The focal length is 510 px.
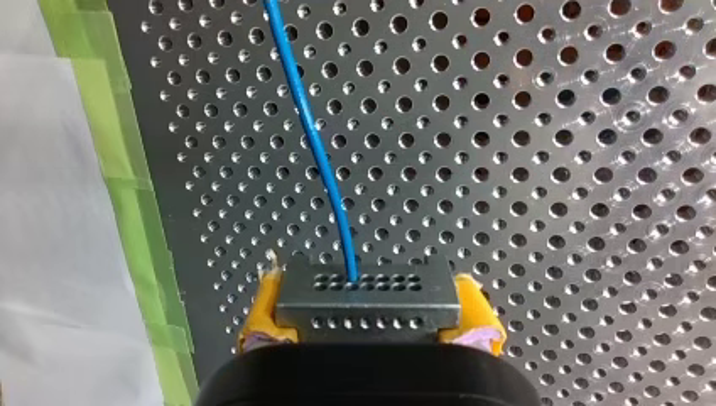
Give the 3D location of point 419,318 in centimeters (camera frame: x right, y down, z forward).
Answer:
(1.3, 2.3, 11.5)

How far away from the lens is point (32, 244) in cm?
43.4

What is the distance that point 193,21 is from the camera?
28.8 cm

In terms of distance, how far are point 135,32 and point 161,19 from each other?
0.069 feet

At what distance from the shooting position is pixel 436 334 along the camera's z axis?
0.115 m

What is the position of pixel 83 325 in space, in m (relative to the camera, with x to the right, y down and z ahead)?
(-0.248, 0.097, 0.459)

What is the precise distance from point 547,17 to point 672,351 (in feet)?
0.662

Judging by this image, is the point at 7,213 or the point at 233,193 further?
the point at 7,213

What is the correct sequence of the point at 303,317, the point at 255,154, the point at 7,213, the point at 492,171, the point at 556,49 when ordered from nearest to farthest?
the point at 303,317 → the point at 556,49 → the point at 492,171 → the point at 255,154 → the point at 7,213

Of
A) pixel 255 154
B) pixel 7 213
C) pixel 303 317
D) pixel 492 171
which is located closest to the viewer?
pixel 303 317

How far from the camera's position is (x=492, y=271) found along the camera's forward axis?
305mm

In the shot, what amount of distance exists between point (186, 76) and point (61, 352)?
34.0 centimetres

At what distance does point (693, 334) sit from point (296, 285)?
26.6 cm

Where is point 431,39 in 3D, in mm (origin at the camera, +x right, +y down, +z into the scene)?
(36, -89, 255)

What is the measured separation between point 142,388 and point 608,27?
457mm

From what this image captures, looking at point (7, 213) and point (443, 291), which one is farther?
point (7, 213)

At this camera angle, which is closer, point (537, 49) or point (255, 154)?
point (537, 49)

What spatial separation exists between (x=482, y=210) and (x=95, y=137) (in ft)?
0.856

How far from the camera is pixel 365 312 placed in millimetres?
113

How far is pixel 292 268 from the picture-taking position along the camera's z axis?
0.417 feet

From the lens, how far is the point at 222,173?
1.085 ft

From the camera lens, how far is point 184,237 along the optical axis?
0.364 metres

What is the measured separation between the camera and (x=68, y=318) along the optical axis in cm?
46.3
